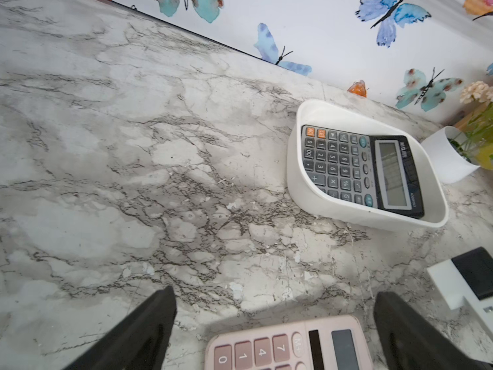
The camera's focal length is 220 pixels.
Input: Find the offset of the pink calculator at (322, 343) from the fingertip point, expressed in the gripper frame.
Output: 0.048 metres to the right, 0.148 metres down, 0.063 metres forward.
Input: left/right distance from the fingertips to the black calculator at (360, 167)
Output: 0.130 metres to the right.
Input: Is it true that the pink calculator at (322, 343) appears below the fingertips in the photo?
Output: Yes.
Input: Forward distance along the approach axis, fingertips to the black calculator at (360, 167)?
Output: Approximately 0.240 metres.
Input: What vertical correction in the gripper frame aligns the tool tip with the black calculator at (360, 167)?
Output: 0.054 metres down.
